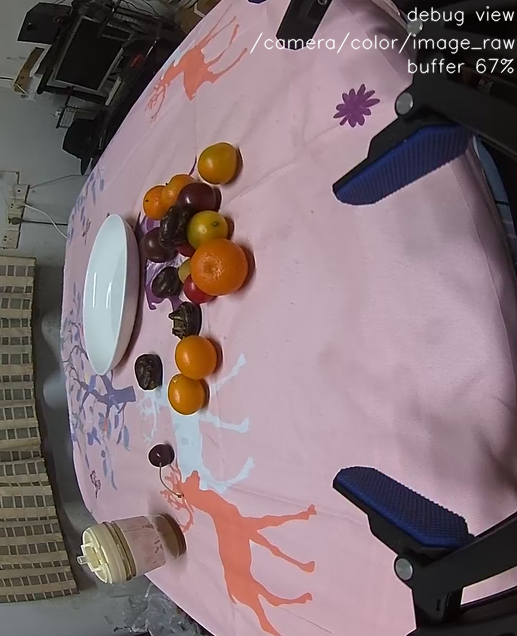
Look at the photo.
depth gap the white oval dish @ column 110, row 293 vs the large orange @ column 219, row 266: 0.276 meters.
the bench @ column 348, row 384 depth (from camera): 0.183 meters.
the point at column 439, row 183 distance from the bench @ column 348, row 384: 0.126 meters.
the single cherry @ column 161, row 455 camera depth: 0.333 meters.
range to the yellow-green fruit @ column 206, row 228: 0.258 meters.
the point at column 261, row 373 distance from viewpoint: 0.243 meters.
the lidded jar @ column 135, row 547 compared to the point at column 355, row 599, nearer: The point at column 355, row 599.
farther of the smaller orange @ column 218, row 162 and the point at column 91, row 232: The point at column 91, row 232.
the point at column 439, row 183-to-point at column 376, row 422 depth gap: 0.029 meters.
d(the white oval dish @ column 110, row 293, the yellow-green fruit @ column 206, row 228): 0.336 meters.
